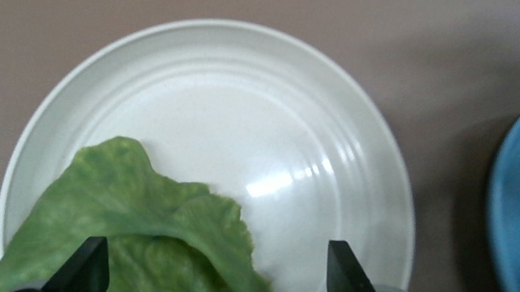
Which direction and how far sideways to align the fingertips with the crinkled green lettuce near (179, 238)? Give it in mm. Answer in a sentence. The lateral offset of the crinkled green lettuce near (179, 238) from the gripper fingertips is 17 millimetres left.
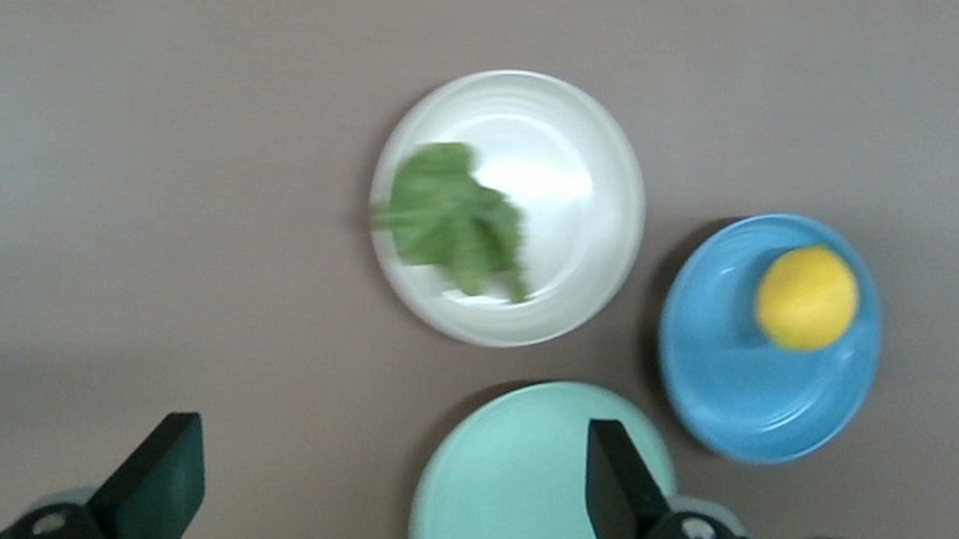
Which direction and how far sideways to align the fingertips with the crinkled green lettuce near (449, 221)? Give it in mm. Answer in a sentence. The lateral offset of the crinkled green lettuce near (449, 221) from the gripper fingertips is 18 millimetres right.
